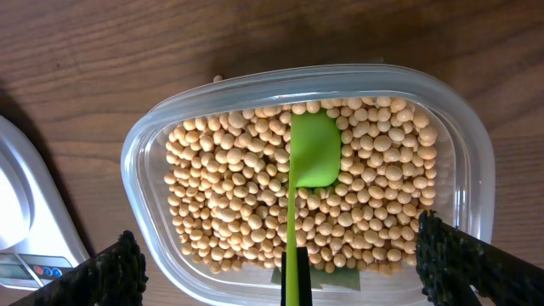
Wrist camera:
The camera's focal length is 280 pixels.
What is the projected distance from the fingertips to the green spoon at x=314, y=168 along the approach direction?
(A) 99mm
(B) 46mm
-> B
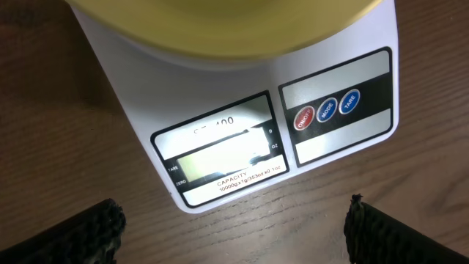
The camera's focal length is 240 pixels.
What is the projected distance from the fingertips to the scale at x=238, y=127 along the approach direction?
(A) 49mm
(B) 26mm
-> A
